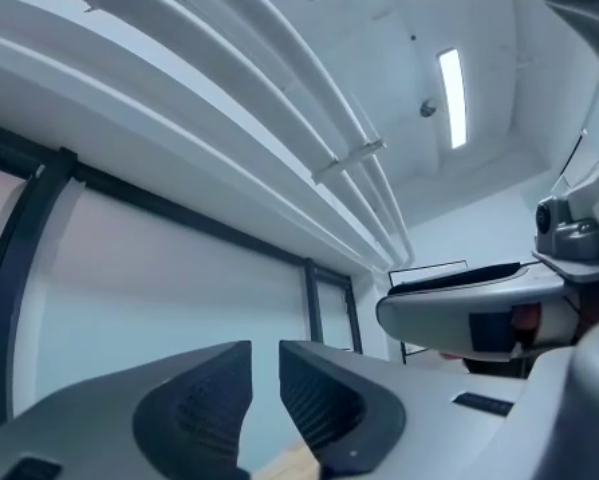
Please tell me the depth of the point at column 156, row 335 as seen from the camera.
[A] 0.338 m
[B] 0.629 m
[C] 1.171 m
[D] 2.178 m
[B]
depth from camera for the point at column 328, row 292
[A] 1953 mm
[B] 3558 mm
[A]
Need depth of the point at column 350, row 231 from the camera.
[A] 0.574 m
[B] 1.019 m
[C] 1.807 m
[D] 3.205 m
[C]
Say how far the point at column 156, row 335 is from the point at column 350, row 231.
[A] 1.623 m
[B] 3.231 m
[A]
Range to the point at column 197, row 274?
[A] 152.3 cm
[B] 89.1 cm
[B]
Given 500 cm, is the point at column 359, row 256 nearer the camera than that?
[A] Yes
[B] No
[A]
